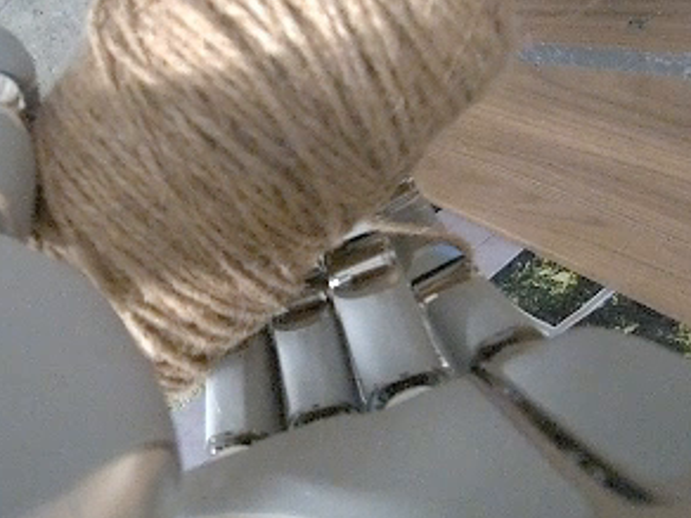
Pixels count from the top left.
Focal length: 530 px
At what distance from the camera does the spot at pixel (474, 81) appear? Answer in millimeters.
roughly 103 millimeters
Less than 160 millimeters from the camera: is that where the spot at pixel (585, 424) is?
yes
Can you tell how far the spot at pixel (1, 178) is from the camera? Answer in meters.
roughly 0.071 meters
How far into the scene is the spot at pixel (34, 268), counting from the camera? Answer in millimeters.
roughly 54 millimeters
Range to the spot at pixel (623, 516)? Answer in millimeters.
roughly 60 millimeters
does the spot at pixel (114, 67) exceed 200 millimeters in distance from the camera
no
